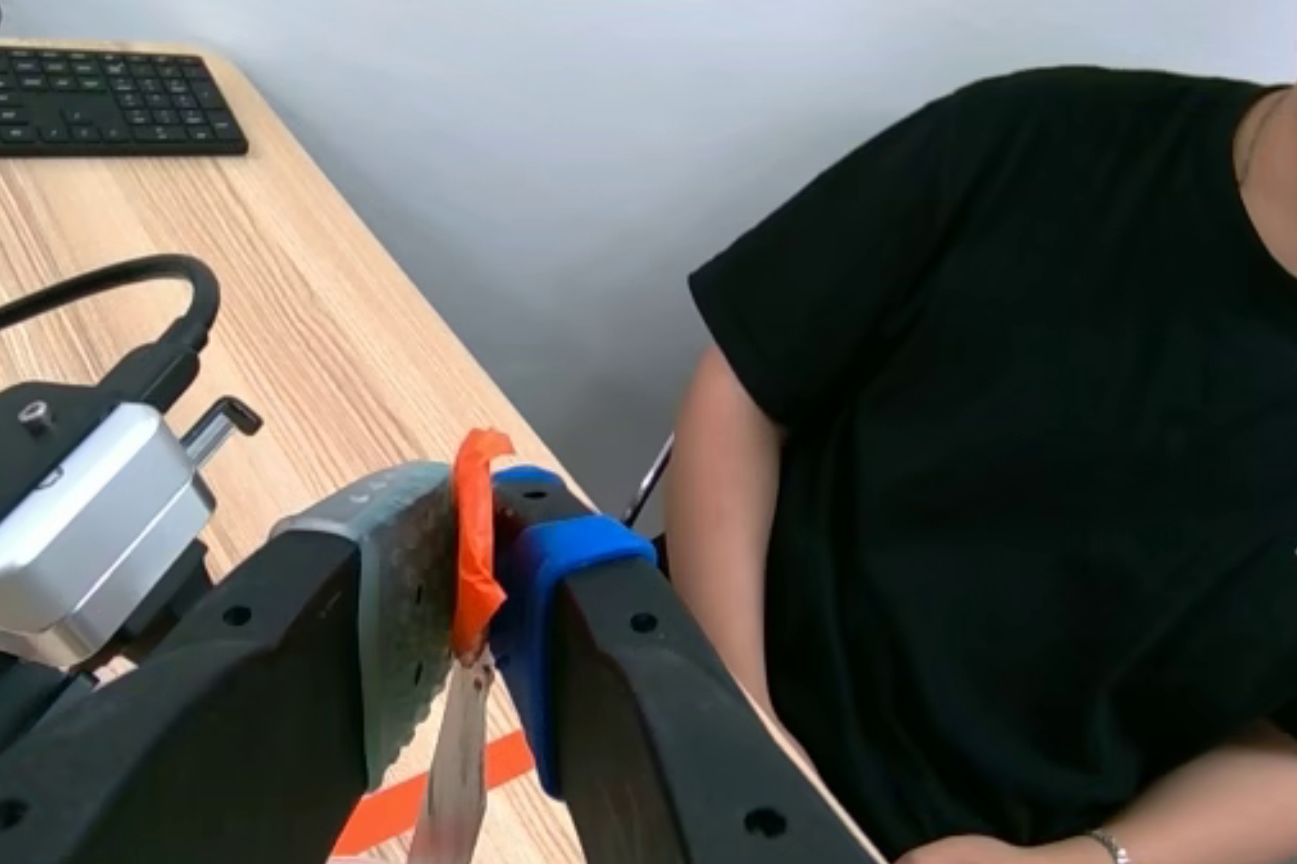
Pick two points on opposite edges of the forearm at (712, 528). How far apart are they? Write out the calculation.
Actual size ≈ 7.5 cm
Opposite edges: (668, 527), (770, 531)
Size in the image = √((770 − 668)² + (531 − 527)²) = 102 px
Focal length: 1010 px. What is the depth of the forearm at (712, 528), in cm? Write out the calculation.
Distance = focal length × actual size ÷ size in the image = 1010 × 7.5 ÷ 102 = 74.3 cm
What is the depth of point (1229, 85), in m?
0.58
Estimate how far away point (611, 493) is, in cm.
111.4
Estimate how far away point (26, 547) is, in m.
0.17
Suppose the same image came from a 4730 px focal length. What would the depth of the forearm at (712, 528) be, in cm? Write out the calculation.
Distance = focal length × actual size ÷ size in the image = 4730 × 7.5 ÷ 102 = 347.8 cm
